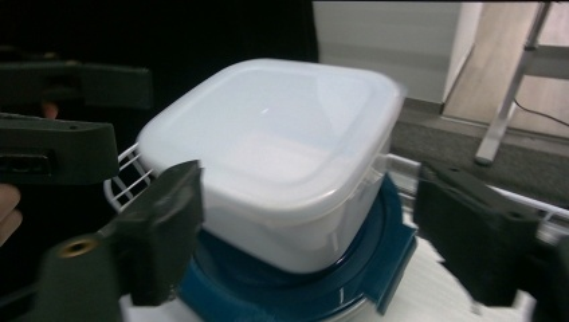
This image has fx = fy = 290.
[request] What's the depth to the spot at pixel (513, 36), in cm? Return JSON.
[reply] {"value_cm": 206}
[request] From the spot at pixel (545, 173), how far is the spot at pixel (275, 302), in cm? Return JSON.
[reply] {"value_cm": 154}
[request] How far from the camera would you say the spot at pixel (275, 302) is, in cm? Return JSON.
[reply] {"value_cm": 15}
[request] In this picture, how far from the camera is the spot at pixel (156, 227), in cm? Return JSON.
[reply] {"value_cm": 6}
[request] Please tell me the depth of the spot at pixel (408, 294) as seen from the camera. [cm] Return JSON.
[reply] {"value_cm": 38}
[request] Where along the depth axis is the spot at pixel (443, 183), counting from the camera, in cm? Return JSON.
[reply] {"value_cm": 8}
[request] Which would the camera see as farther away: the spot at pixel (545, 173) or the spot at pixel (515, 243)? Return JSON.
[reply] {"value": "spot at pixel (545, 173)"}
